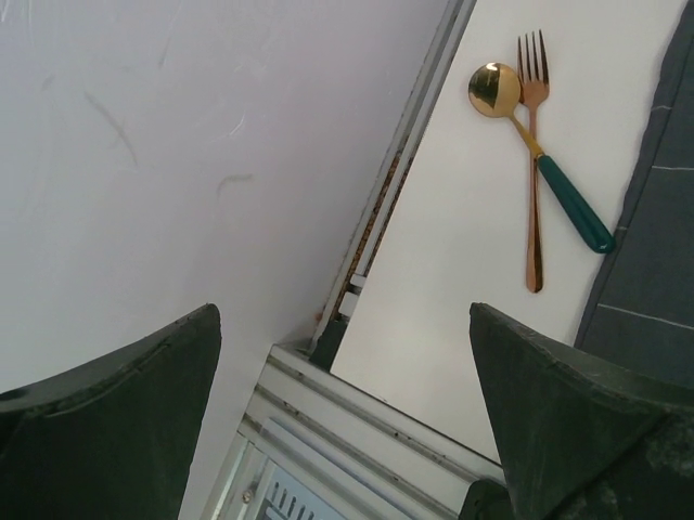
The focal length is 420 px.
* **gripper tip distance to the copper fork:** 30.0 centimetres
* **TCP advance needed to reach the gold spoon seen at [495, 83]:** 24.3 centimetres
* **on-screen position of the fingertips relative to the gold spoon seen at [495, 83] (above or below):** below
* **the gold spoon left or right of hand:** right
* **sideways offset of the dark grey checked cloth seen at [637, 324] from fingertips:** right 17.9 centimetres
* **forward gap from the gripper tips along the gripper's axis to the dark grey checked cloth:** 5.2 centimetres
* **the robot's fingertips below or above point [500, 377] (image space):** above
